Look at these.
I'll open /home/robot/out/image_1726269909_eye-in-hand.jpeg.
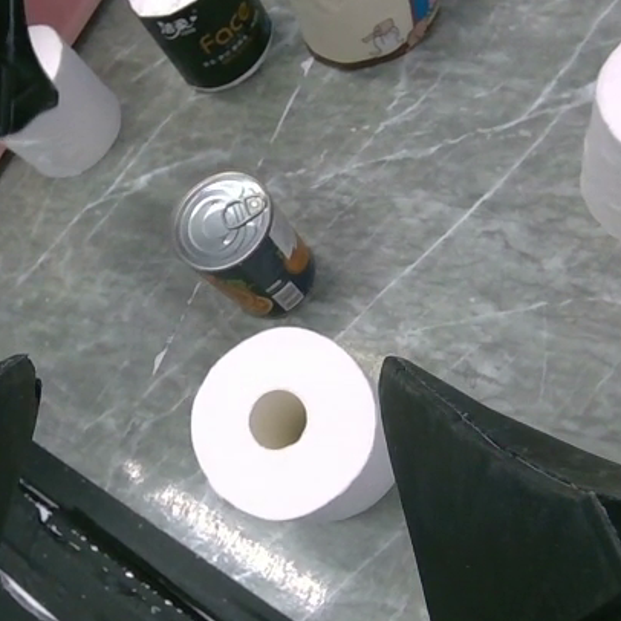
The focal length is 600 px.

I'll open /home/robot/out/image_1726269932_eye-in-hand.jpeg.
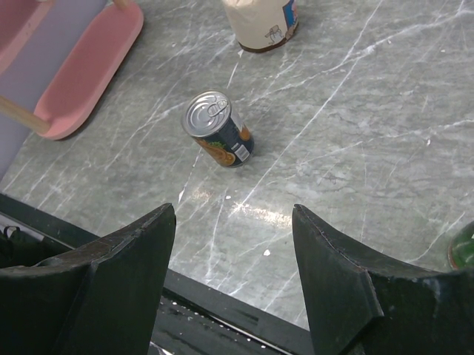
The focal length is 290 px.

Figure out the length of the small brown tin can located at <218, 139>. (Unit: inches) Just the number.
4.8
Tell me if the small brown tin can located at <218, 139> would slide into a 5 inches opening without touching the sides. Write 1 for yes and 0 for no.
1
